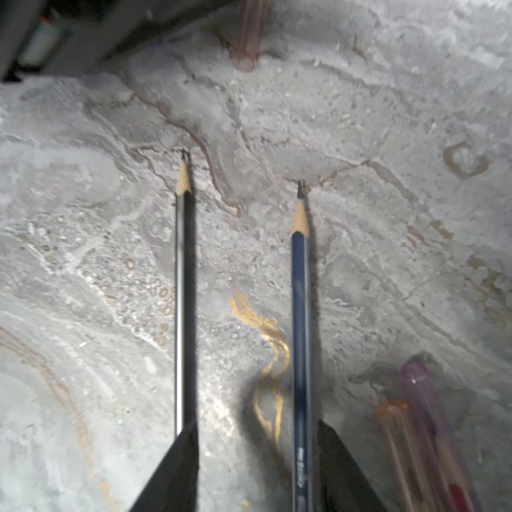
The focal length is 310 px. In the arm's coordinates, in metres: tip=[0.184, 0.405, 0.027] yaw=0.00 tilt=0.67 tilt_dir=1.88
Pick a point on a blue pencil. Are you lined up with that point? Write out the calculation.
Blue pencil: pixel (303, 509)
Spot straight below the gripper: (274, 428)
Offset right in the image ≈ 0.010 m
Offset up in the image ≈ -0.023 m
Image right, in the arm's axes = (cos(yaw), sin(yaw)) = (cos(0.00), sin(0.00)) = (1.000, 0.000)
Image up, in the arm's axes = (-sin(yaw), cos(yaw)) = (0.000, 1.000)
Move = offset right × image right + offset up × image up = 0.010 × (1.000, 0.000) + (-0.023) × (0.000, 1.000) = (0.010, -0.023) m
Goal = tip + move = (0.184, 0.405) + (0.010, -0.023) = (0.194, 0.382) m
Distance to move = √(0.010² + (-0.023)²) = 0.025 m
Lined up (within 0.02 m)? 0.025 ≥ 0.02, so no
